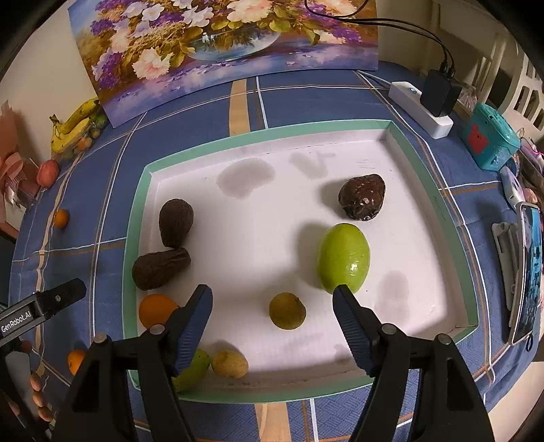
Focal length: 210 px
Q1. Picture a shutter sliding down over the image from the top. Which gets covered first: the large green fruit located at (343,258) or the power strip located at (420,108)?
A1. the power strip

Q2. Imagine looking back at the camera from the far side of the scene. Would the power strip located at (420,108) be on your right or left compared to the small olive fruit located at (287,311)?
A2. left

Q3. If something were placed exactly halfway between the small olive fruit located at (287,311) and the power strip located at (420,108), would it appear to the left of the small olive fruit located at (287,311)?
A3. no

